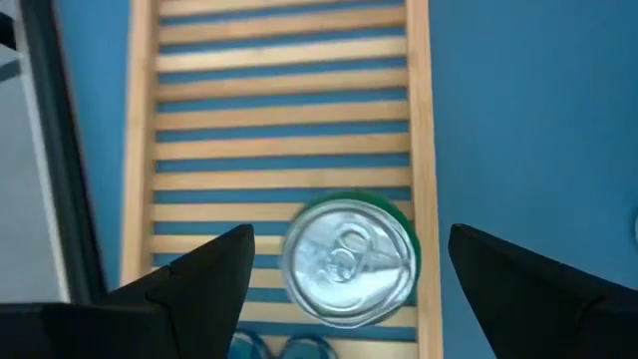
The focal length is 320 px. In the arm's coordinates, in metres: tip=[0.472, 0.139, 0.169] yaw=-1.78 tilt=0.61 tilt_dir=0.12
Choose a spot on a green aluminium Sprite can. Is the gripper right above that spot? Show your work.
Green aluminium Sprite can: pixel (351, 257)
Going straight down, the gripper lands at: (362, 243)
Offset right in the picture ~ -0.006 m
Offset up in the picture ~ -0.005 m
Picture right, in the arm's axes = (cos(yaw), sin(yaw)) = (cos(-1.78), sin(-1.78)) = (-0.208, -0.978)
Picture up, in the arm's axes = (-sin(yaw), cos(yaw)) = (0.978, -0.208)
Move = offset right * picture right + offset up * picture up = -0.006 * (-0.208, -0.978) + (-0.005) * (0.978, -0.208) = (-0.004, 0.007) m
Target = tip + move = (0.472, 0.139) + (-0.004, 0.007) = (0.468, 0.146) m
Distance to move = sqrt((-0.004)**2 + 0.007**2) = 0.008 m
Lined up (within 0.02 m)? 0.008 < 0.02, so yes
